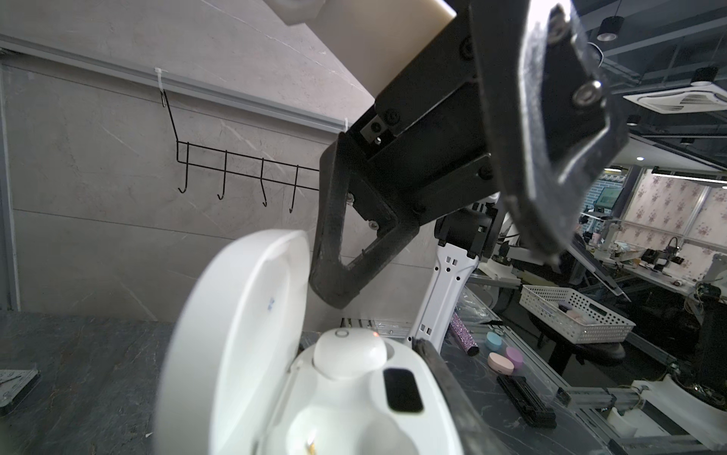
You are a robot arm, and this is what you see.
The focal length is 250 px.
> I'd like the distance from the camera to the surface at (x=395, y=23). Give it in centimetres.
10.5 centimetres
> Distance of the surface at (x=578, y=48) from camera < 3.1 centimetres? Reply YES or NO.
NO
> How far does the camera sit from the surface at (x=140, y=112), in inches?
19.9 inches
